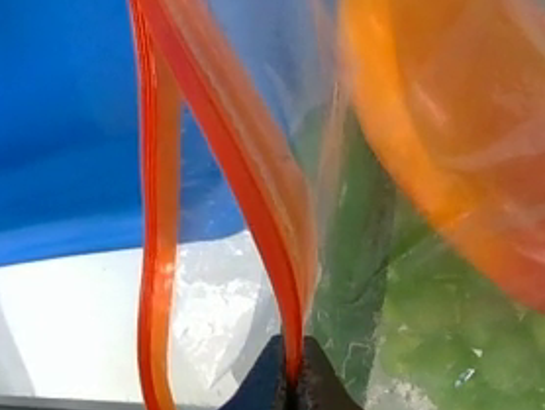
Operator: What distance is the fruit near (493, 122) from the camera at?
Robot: about 0.204 meters
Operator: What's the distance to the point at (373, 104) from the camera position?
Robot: about 0.205 meters
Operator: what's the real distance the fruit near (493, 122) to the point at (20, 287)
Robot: about 0.471 meters
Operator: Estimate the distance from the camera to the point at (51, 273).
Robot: about 0.563 meters
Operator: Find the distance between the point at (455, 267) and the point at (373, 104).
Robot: about 0.051 meters
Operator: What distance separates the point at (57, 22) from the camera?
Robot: about 0.462 meters
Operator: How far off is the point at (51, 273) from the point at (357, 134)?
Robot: about 0.404 meters
